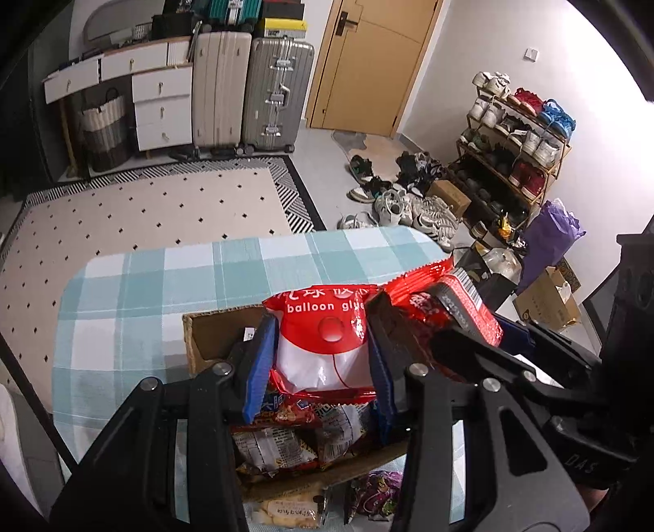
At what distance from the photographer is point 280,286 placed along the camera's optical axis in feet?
1.173

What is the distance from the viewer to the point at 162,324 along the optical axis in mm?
277

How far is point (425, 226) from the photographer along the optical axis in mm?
1242

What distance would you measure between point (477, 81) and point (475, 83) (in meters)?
0.019

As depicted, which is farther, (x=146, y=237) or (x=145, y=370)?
(x=146, y=237)

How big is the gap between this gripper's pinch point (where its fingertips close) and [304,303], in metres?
0.018

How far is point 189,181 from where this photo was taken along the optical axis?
1.169 meters

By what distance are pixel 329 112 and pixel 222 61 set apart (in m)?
1.149

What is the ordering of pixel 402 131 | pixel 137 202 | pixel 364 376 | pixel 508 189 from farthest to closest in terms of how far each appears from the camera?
1. pixel 402 131
2. pixel 508 189
3. pixel 137 202
4. pixel 364 376

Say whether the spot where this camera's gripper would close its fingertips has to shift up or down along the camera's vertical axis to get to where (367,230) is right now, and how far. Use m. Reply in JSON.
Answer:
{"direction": "up", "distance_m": 0.090}

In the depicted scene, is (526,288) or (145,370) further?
(526,288)

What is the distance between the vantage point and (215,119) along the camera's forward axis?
1199 millimetres

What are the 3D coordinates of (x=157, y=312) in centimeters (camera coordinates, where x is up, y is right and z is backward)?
(-7.2, -21.9, -28.5)

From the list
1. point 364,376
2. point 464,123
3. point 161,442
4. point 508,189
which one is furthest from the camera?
point 464,123

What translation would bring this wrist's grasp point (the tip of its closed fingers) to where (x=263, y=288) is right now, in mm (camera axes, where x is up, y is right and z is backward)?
(-7, -79, -219)

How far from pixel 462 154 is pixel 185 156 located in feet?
6.287

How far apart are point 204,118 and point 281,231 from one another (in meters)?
0.851

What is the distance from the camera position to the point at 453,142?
1.716m

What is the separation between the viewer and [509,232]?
98.9 centimetres

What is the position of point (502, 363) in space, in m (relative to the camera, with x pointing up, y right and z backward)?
(-0.047, 0.082, -0.083)

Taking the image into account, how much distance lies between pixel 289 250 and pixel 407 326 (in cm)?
31.1

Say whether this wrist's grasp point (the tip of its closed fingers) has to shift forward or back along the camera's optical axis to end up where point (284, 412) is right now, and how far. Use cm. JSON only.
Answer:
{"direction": "forward", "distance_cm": 3.4}

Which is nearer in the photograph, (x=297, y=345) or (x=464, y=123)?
(x=297, y=345)

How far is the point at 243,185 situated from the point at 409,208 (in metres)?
0.894

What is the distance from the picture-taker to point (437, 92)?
1713mm

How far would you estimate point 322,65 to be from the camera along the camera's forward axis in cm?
153.3

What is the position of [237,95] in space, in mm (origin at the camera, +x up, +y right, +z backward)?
(909, -452, -1130)
